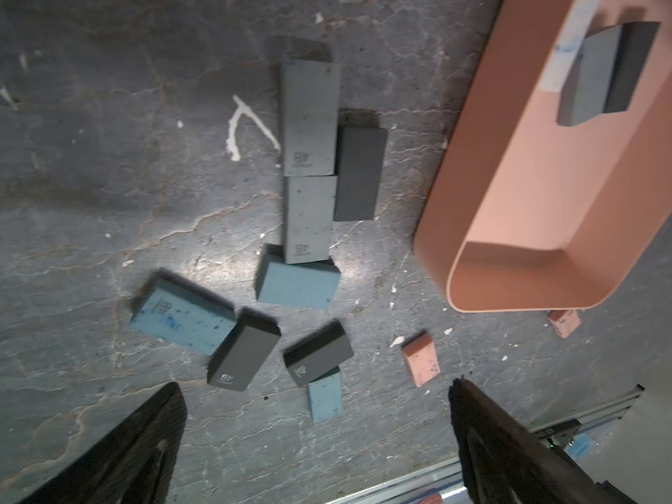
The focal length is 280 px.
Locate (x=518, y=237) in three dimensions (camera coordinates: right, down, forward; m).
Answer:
(0.138, -0.011, 0.224)

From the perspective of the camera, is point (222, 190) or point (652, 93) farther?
point (652, 93)

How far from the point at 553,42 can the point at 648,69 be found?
0.15m

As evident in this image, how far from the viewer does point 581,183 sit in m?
0.22

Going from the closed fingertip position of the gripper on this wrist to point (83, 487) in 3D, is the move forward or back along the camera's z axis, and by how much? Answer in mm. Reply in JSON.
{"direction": "back", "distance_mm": 41}

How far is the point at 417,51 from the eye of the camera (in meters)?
0.13

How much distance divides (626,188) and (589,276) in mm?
67

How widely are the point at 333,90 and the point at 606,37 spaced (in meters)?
0.16

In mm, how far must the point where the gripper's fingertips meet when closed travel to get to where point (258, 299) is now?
70

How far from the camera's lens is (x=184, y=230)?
5.06 inches

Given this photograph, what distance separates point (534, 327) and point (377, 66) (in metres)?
0.30

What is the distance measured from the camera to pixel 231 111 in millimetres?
115

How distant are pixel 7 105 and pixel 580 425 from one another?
2.389 feet

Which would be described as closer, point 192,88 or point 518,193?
point 192,88

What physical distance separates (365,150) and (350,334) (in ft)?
0.40

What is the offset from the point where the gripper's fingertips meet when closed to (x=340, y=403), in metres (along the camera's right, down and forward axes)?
(0.009, 0.061, 0.123)

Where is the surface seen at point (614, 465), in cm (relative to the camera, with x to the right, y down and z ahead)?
(58.6, 42.4, 65.4)

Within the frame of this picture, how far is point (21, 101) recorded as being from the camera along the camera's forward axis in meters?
0.09

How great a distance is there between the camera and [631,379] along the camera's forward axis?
0.54m

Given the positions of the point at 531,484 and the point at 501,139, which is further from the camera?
the point at 501,139

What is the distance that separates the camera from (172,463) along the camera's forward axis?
8.9 cm

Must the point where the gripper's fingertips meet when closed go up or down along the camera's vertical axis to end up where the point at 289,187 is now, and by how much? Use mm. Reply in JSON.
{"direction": "up", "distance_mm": 75}

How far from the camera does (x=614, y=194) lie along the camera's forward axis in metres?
0.23

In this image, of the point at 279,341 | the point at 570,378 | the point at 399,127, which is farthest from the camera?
the point at 570,378

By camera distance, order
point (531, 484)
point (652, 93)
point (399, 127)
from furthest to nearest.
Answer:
1. point (652, 93)
2. point (399, 127)
3. point (531, 484)

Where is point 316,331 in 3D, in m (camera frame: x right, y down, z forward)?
(-0.014, 0.050, 0.192)

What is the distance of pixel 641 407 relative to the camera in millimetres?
607
